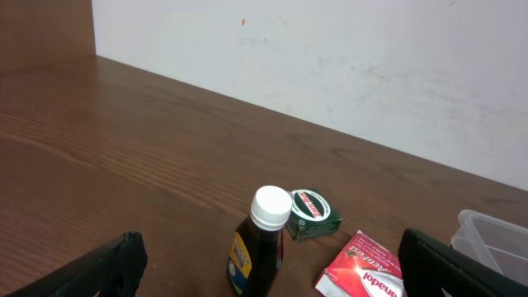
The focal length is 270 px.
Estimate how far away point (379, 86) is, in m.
0.544
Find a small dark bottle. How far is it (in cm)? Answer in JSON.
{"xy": [256, 252], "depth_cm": 20.8}
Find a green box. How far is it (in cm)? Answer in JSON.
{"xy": [314, 221], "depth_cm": 31.4}
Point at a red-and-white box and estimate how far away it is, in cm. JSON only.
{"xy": [361, 275], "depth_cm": 25.5}
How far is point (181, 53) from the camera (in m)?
0.607
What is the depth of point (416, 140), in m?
0.579
